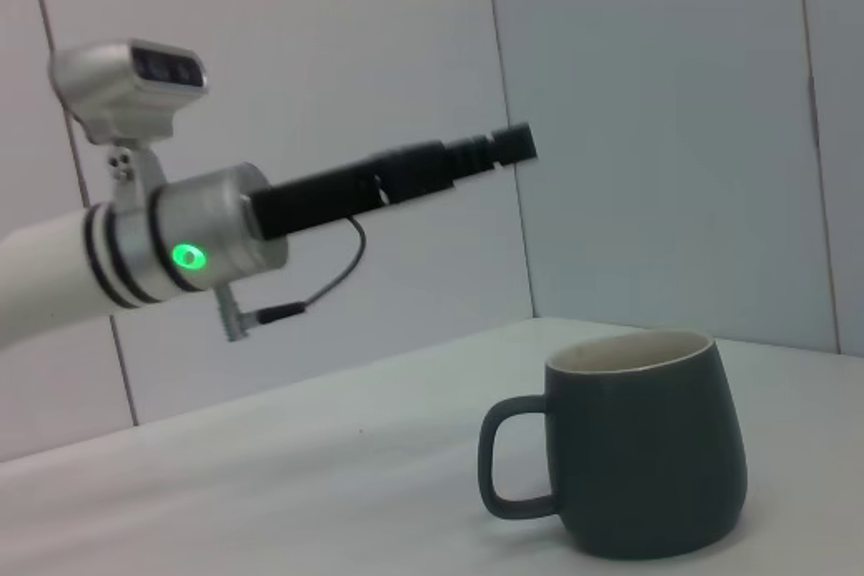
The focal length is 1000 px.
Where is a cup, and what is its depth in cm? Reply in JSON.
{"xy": [641, 450], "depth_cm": 45.9}
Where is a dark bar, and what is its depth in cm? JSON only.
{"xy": [417, 173], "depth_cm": 52.7}
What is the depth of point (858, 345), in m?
0.737
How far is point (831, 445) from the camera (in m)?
0.577
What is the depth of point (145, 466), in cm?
73.6
